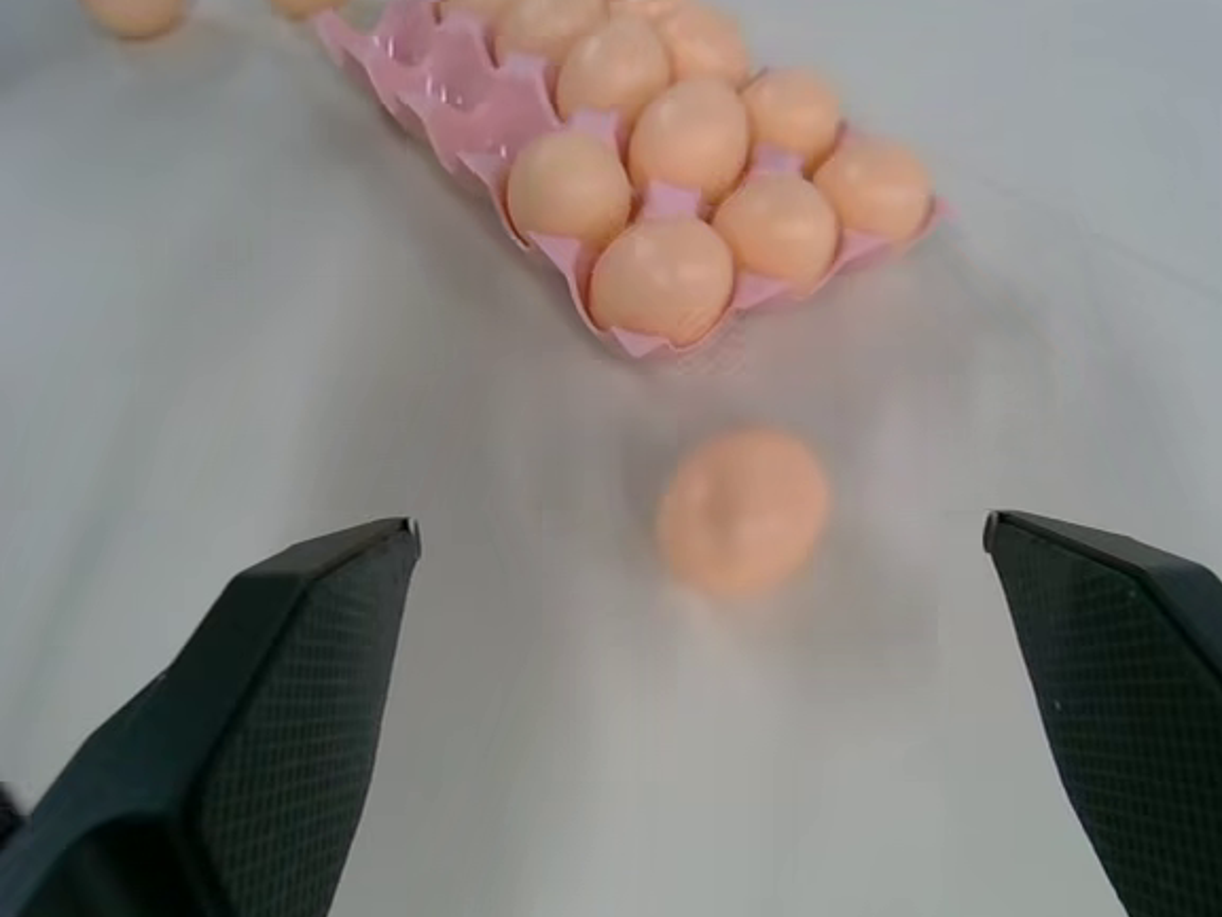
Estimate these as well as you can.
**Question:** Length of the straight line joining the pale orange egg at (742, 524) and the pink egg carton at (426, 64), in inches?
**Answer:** 9.4 in

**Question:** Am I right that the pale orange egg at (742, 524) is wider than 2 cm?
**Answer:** Yes

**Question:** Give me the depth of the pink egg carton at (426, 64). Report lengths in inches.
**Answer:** 12.7 in

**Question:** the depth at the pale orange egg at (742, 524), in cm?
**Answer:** 20.1 cm

